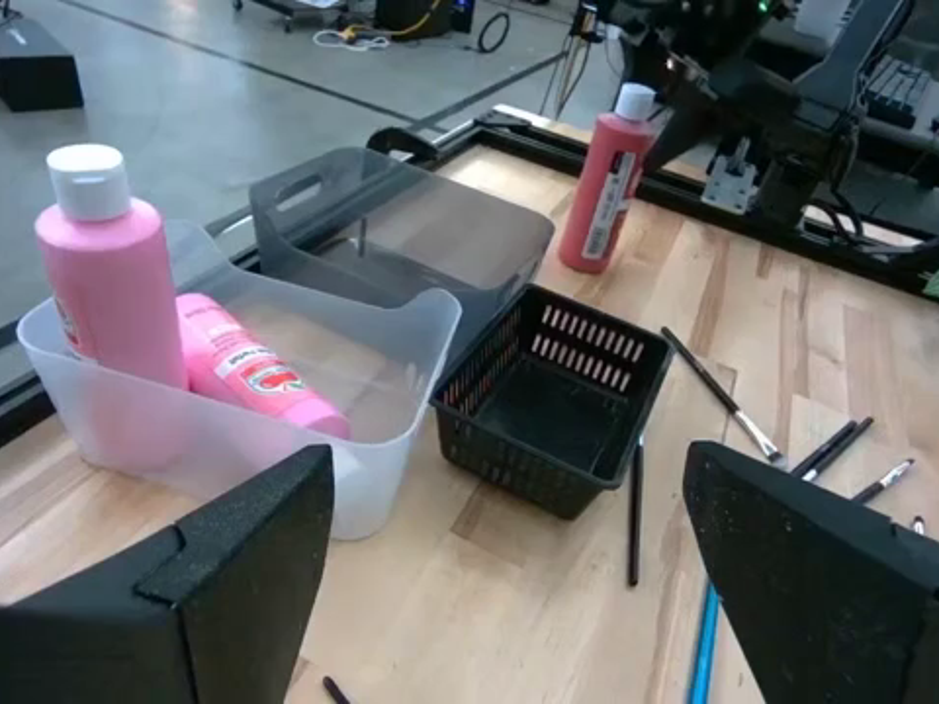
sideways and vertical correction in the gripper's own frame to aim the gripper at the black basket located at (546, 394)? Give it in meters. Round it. The alignment correction needed for the black basket located at (546, 394) in gripper coordinates is 0.05 meters to the right and 0.12 meters down.
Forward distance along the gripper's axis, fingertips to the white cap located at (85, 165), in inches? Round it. Approximately 6 inches.
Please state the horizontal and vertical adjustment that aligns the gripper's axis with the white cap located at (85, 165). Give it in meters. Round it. To line the gripper up with the white cap located at (85, 165) in its own frame, it should move 0.16 meters to the left and 0.04 meters up.
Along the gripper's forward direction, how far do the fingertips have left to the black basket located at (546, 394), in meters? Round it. Approximately 0.32 meters.
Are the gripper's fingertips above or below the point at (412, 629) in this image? The gripper's fingertips appear above the point at (412, 629) in the image.
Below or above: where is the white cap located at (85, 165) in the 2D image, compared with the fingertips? In the 2D image, the white cap located at (85, 165) is above the fingertips.
